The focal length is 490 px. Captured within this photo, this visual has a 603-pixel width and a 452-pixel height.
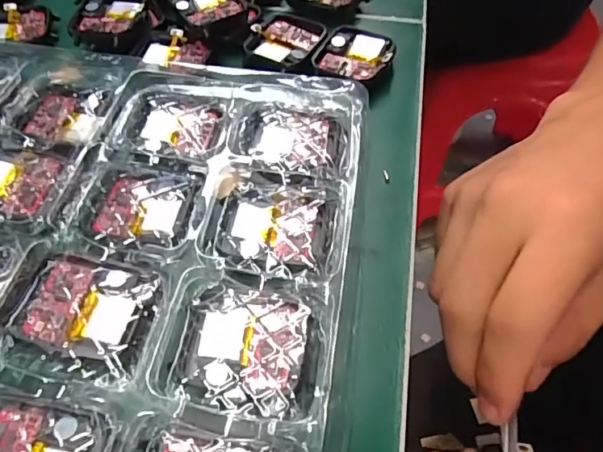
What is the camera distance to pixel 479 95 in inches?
32.47

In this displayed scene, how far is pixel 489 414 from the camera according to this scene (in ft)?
0.629

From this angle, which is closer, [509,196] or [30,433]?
[30,433]

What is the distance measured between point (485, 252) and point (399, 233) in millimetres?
34

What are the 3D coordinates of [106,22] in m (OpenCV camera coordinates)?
(-0.108, -0.113, 0.264)

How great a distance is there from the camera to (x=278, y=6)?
0.303m

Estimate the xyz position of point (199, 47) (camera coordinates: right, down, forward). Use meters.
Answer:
(-0.056, -0.098, 0.265)

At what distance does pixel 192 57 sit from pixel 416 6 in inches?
5.78

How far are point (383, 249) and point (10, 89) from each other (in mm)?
195

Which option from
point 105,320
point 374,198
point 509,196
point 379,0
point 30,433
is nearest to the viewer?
point 30,433

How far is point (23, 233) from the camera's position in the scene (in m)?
0.181

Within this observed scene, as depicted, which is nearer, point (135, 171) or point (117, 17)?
point (135, 171)

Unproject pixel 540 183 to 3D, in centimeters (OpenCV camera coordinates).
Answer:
(9.1, -1.6, 19.0)

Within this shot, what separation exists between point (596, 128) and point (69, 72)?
0.244 m

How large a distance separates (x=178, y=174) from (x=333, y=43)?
0.122 metres

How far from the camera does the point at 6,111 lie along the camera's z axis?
0.716 ft

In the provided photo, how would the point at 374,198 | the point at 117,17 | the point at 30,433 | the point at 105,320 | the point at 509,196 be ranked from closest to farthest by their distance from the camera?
the point at 30,433, the point at 105,320, the point at 509,196, the point at 374,198, the point at 117,17

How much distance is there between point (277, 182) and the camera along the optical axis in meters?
0.202

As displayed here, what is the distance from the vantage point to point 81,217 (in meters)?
0.187

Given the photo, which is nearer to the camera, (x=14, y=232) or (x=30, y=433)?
(x=30, y=433)

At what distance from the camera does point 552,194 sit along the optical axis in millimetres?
184

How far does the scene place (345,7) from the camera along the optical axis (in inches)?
11.53

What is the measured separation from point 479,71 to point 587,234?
691mm
